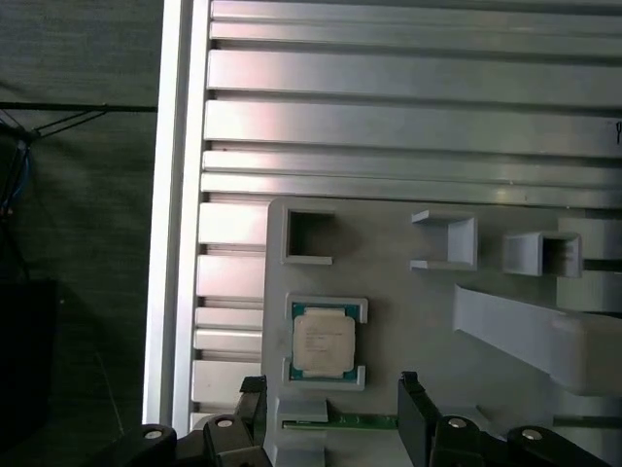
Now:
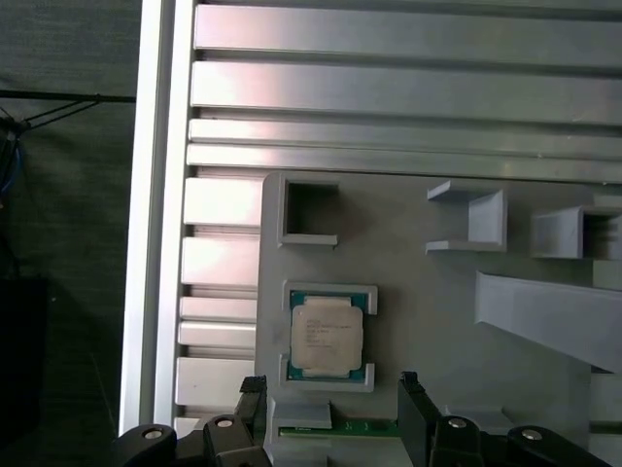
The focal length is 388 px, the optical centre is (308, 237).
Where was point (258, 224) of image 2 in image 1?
[264, 243]
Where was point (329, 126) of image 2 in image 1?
[327, 158]
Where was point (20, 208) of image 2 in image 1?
[29, 214]
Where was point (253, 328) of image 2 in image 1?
[259, 335]
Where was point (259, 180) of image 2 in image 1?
[265, 204]
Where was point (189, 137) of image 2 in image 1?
[202, 167]
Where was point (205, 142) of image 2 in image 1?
[217, 171]
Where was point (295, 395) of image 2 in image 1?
[297, 393]
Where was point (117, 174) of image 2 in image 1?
[123, 181]
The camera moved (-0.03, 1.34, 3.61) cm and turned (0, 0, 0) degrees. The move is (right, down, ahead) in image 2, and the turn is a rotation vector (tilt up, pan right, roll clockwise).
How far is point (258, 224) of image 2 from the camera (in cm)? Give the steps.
In image 1: (264, 243)
Lens distortion: small
With the camera's turn undone = (264, 243) rotated by (0, 0, 0) degrees = (264, 243)
Disparity in y = 243 - 224 = 19 px
Pixels from centre = 243 - 237 = 6 px
Depth = (focal length * move down - pixels from centre * move ahead) / disparity = (388 * 1.34 - 6 * 3.61) / 19 = (519.92 - 21.66) / 19 = 498.26 / 19 = 26.2 cm
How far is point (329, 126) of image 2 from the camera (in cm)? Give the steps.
In image 1: (327, 158)
Lens distortion: small
With the camera's turn undone = (327, 158) rotated by (0, 0, 0) degrees = (327, 158)
Disparity in y = 158 - 126 = 32 px
Pixels from centre = 158 - 237 = -79 px
Depth = (focal length * move down - pixels from centre * move ahead) / disparity = (388 * 1.34 - (-79) * 3.61) / 32 = (519.92 - (-285.19)) / 32 = 805.11 / 32 = 25.2 cm
